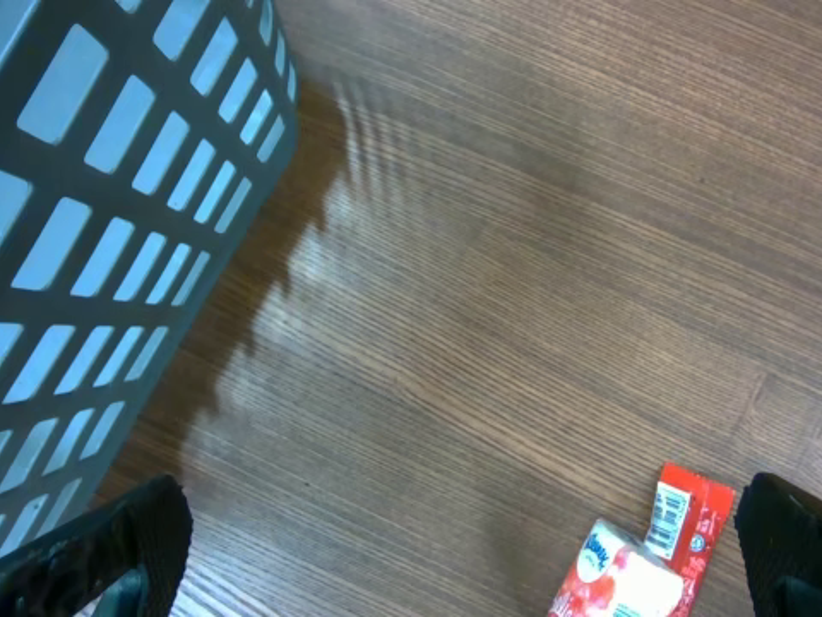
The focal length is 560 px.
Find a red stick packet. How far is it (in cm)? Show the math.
Pixel: (692, 508)
Edge pixels: (649, 530), (709, 555)
Size in the image = √((709 - 649)² + (555 - 530)²) = 65 px
Actual size ≈ 3.0 cm
Depth = focal length × actual size / size in the image = 560 × 3.0 / 65 = 25.8 cm
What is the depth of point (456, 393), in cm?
28.3
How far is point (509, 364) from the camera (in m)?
0.28
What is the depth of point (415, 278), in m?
0.29
